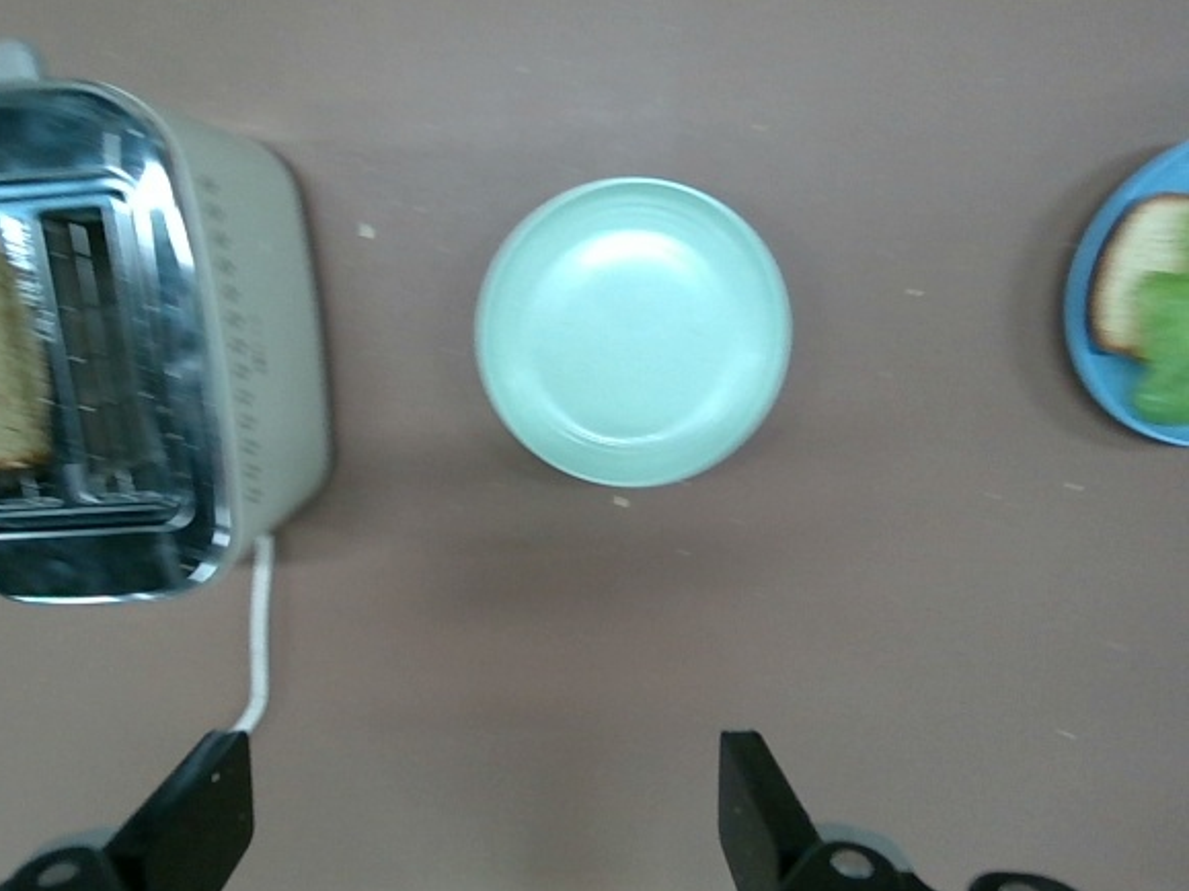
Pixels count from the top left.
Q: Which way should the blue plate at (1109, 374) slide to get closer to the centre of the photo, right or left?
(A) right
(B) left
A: B
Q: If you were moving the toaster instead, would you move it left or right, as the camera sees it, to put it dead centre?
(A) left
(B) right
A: B
